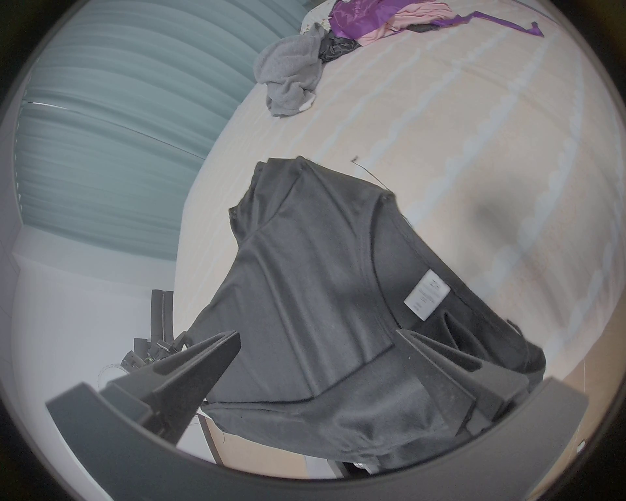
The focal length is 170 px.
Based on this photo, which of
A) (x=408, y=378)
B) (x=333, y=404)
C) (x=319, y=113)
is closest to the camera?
(x=408, y=378)

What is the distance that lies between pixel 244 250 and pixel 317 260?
0.153m

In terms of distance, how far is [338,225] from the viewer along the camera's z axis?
171 mm

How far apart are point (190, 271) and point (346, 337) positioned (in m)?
0.646

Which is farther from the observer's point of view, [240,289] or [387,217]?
[240,289]

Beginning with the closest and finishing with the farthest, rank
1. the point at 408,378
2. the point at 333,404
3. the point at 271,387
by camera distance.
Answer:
the point at 408,378, the point at 333,404, the point at 271,387

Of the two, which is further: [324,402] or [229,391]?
[229,391]

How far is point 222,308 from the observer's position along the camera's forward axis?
305 millimetres

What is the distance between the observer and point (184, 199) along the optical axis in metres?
1.502

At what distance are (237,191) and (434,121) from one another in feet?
1.309

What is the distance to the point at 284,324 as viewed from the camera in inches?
7.46

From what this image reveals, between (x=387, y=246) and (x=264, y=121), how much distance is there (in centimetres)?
47.3

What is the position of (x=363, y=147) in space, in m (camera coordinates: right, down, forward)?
(0.058, -0.118, 0.172)

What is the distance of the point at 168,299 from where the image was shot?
67.68 inches

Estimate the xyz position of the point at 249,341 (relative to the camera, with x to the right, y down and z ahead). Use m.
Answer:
(-0.097, 0.141, 0.234)

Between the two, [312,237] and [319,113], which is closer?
[312,237]

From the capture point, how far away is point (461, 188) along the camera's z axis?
0.104 meters

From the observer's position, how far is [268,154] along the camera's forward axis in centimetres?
31.6

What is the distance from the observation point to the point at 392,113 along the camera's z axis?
15.3 cm

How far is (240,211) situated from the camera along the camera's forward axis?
30.3 centimetres

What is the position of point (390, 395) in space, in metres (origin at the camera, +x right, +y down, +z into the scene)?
(0.063, 0.117, 0.103)

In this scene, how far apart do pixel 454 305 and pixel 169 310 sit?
2541 mm

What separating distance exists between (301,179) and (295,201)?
0.031 m
